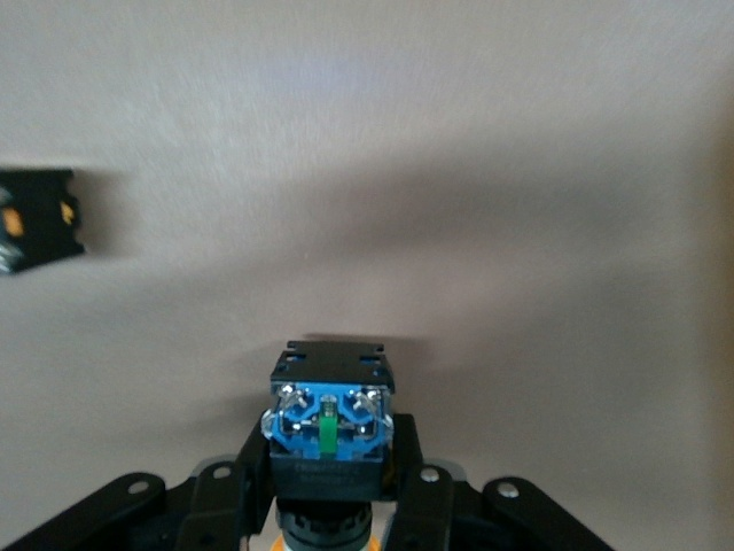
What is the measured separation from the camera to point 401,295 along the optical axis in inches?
6.01

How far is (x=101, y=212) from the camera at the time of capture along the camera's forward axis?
149 mm

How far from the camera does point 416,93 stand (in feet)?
0.450

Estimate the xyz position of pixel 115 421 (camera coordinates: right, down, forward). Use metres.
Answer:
(-0.097, 0.055, 0.168)

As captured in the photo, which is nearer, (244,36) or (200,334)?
(244,36)

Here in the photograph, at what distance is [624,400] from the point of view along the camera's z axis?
16.0 cm

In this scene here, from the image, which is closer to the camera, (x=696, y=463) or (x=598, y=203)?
(x=598, y=203)

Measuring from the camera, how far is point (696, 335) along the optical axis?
0.153 metres

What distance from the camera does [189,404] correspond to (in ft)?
0.542

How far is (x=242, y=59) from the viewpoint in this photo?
137mm

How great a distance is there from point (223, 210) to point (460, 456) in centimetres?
12.4

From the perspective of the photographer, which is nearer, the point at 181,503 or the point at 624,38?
the point at 181,503

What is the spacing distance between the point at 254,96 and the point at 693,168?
14.1cm

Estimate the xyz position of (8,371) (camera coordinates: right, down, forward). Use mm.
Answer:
(-135, 35, 164)

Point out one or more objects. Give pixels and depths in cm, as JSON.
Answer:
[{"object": "orange-capped black button", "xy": [39, 222], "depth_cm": 13.2}]

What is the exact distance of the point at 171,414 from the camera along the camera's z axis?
0.166m

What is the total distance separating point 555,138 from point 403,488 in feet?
0.369
